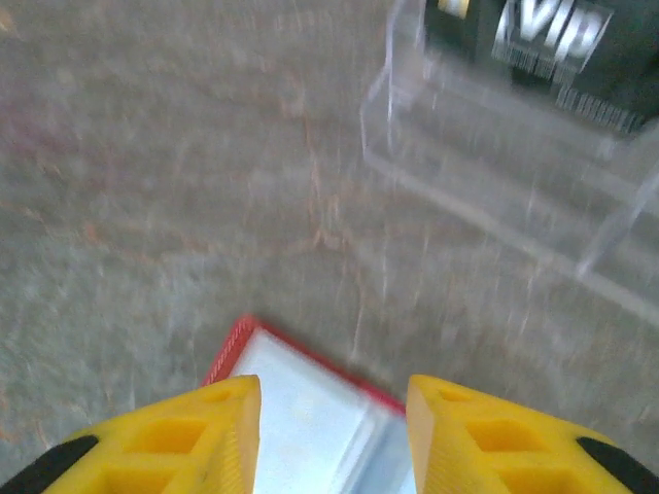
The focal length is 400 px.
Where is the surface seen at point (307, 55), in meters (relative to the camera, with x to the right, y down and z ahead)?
(-0.013, -0.096, 0.203)

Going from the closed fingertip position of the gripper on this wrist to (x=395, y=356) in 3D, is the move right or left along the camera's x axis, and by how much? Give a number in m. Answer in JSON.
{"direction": "right", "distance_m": 0.024}

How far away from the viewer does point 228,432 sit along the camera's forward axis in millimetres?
68

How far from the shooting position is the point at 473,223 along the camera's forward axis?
0.165 metres

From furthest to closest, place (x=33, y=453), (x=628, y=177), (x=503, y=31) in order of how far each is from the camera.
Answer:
1. (x=33, y=453)
2. (x=628, y=177)
3. (x=503, y=31)

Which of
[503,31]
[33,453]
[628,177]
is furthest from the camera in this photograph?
[33,453]

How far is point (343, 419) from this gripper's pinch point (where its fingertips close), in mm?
65

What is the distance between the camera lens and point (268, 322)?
0.574ft

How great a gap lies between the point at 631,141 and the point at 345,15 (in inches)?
5.64

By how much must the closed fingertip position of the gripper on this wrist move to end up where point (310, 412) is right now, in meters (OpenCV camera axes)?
(-0.009, 0.029, 0.060)

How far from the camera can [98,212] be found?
209mm

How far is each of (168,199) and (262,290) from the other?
71 millimetres

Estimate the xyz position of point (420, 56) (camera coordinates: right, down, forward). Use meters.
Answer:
(0.041, -0.089, 0.189)

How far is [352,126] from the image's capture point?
0.617 ft

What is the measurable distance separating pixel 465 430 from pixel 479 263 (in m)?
0.103

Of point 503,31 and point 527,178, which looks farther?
point 527,178

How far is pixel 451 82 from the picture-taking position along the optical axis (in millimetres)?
181

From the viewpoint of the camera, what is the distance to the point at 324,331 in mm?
168

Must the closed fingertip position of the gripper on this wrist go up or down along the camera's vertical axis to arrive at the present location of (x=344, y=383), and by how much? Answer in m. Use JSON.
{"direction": "down", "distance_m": 0.021}

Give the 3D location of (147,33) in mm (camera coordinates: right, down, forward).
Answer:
(-108, -122, 232)

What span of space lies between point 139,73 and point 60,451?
220mm

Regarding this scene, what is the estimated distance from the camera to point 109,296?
196 millimetres

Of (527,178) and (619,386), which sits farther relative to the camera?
(527,178)

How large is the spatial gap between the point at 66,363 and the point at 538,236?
0.221 metres

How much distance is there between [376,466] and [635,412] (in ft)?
0.302

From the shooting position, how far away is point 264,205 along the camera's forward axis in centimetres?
18.8

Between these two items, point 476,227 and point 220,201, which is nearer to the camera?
point 476,227
